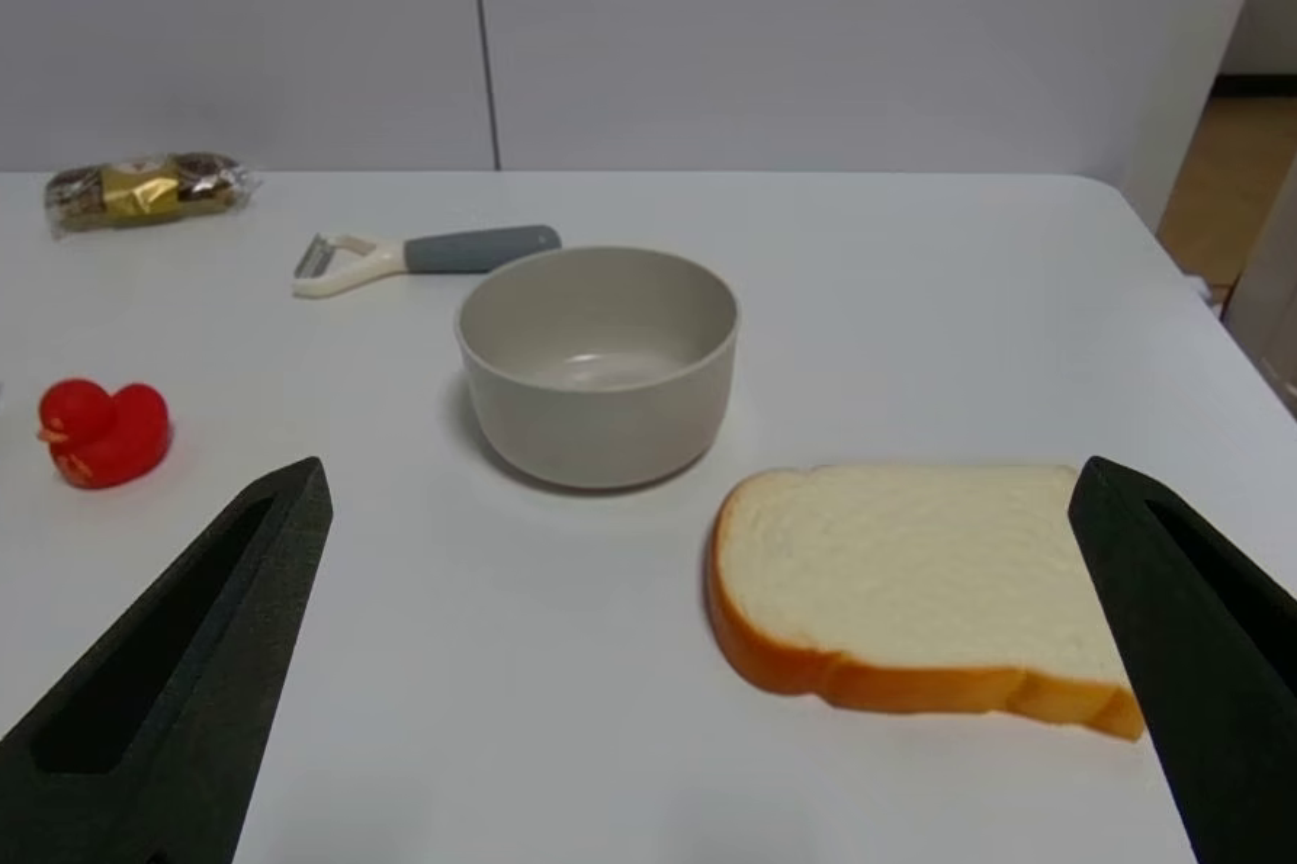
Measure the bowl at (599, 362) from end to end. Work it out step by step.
Actual size ≈ 10.2 cm
Opposite edges: (465, 368), (735, 368)
Apparent size = 735 - 465 = 270 px
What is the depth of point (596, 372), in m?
0.44
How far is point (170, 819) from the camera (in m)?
0.08
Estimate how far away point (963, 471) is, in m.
0.35
